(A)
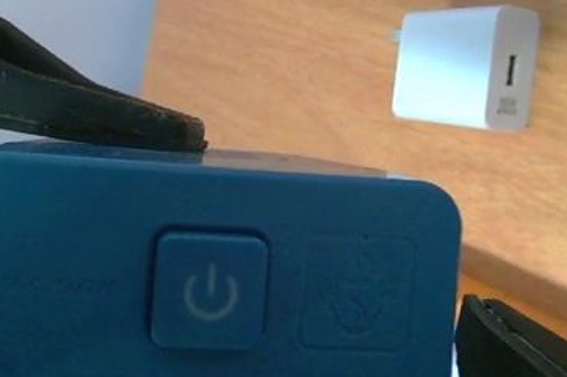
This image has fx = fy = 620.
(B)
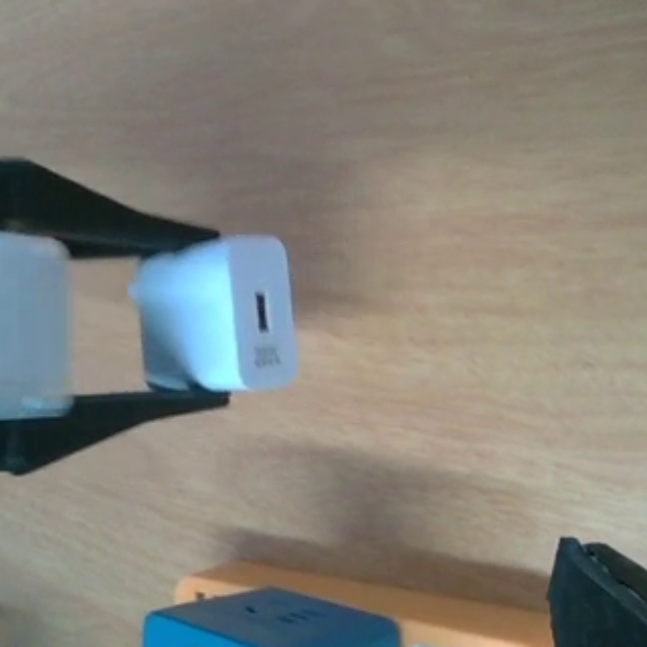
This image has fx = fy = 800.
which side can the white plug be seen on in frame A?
Right.
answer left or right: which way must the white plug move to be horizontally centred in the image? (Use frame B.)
Right.
